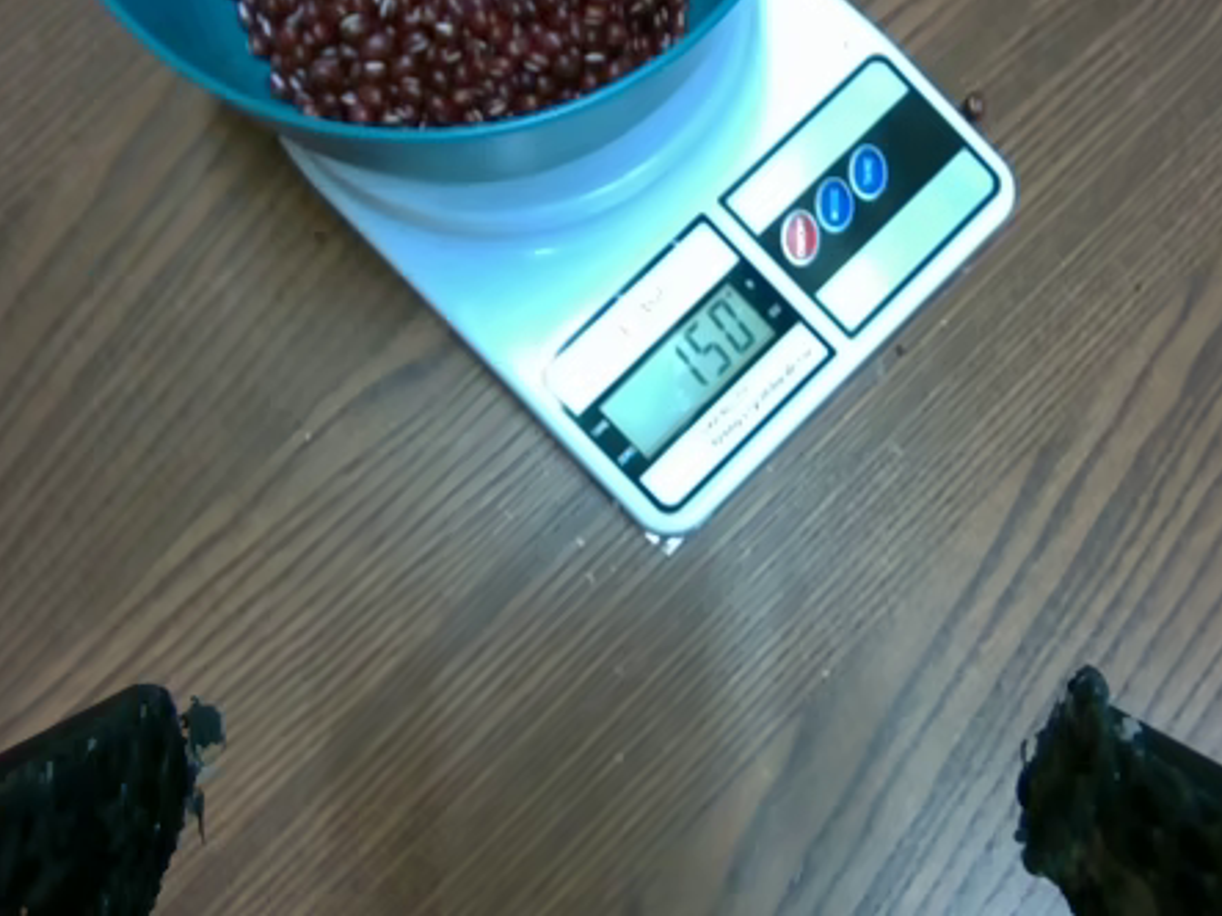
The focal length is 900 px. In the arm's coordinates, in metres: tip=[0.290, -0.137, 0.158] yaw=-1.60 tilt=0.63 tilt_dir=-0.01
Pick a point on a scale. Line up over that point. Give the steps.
Scale: pixel (674, 280)
Where the gripper would land: (630, 640)
Error right in the image: about 0.012 m
Error up in the image: about 0.101 m
Image right, in the arm's axes = (cos(yaw), sin(yaw)) = (cos(-1.60), sin(-1.60)) = (-0.029, -1.000)
Image up, in the arm's axes = (-sin(yaw), cos(yaw)) = (1.000, -0.029)
Move = error right * image right + error up * image up = 0.012 * (-0.029, -1.000) + 0.101 * (1.000, -0.029) = (0.101, -0.015) m
Target = tip + move = (0.290, -0.137) + (0.101, -0.015) = (0.391, -0.152) m
Distance to move = sqrt(0.101^2 + (-0.015)^2) = 0.102 m
Lined up already (within 0.02 m)? 0.102 >= 0.02, so no
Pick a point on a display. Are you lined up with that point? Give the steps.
Display: pixel (724, 335)
Where the gripper would land: (630, 640)
Error right in the image: about 0.027 m
Error up in the image: about 0.086 m
Image right, in the arm's axes = (cos(yaw), sin(yaw)) = (cos(-1.60), sin(-1.60)) = (-0.029, -1.000)
Image up, in the arm's axes = (-sin(yaw), cos(yaw)) = (1.000, -0.029)
Move = error right * image right + error up * image up = 0.027 * (-0.029, -1.000) + 0.086 * (1.000, -0.029) = (0.085, -0.029) m
Target = tip + move = (0.290, -0.137) + (0.085, -0.029) = (0.375, -0.166) m
Distance to move = sqrt(0.085^2 + (-0.029)^2) = 0.090 m
Lined up (within 0.02 m)? 0.090 >= 0.02, so no
